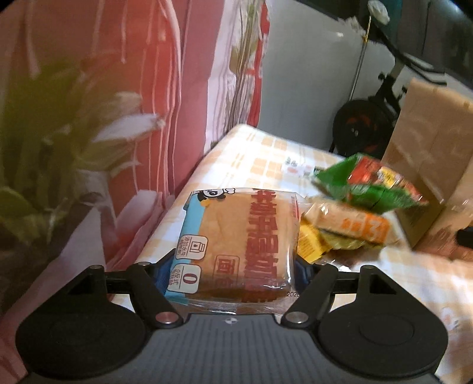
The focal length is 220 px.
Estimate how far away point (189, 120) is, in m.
0.313
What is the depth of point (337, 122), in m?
1.326
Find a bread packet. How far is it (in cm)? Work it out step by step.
Pixel: (237, 243)
Edge pixels: (178, 241), (291, 257)
Size in the image = √((291 − 178)² + (257 − 241)²) = 114 px
True size ≈ 6.5 cm
Depth = focal length × true size / size in the image = 220 × 6.5 / 114 = 12.5 cm
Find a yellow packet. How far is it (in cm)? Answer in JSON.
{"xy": [311, 245], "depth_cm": 22.3}
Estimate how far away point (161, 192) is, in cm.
29.9
